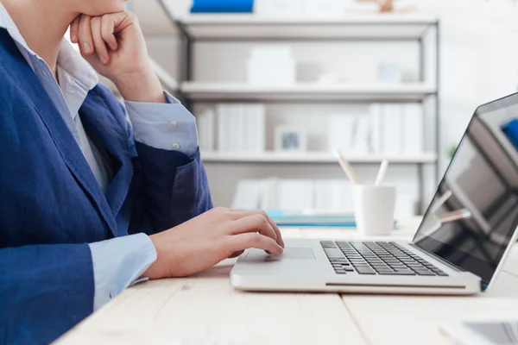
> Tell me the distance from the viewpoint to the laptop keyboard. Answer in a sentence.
The distance between the lens and the laptop keyboard is 74.1cm.
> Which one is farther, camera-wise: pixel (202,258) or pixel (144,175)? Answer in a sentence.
Between pixel (144,175) and pixel (202,258), the one that lies farther from the camera is pixel (144,175).
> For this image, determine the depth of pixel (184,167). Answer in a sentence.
Pixel (184,167) has a depth from the camera of 93.9cm.
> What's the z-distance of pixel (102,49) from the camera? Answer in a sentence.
From the lens, pixel (102,49) is about 94.6cm away.
